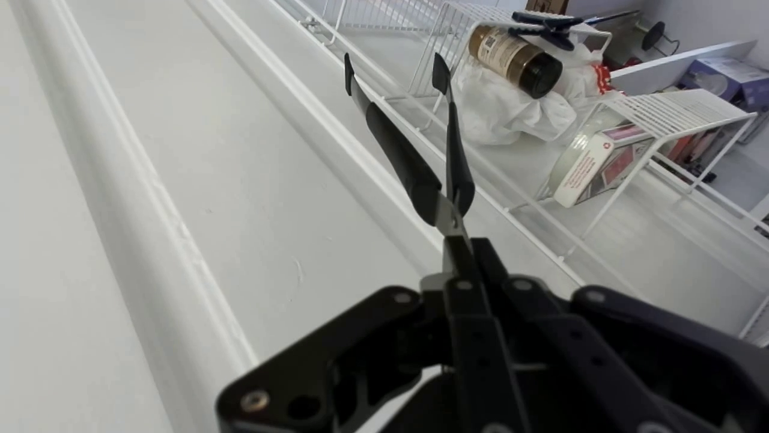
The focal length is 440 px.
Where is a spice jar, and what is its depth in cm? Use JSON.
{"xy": [513, 57], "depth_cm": 46.5}
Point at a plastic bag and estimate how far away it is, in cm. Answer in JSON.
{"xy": [505, 114], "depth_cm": 47.2}
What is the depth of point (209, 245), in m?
0.290
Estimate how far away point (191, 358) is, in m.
0.234
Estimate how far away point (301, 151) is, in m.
0.394
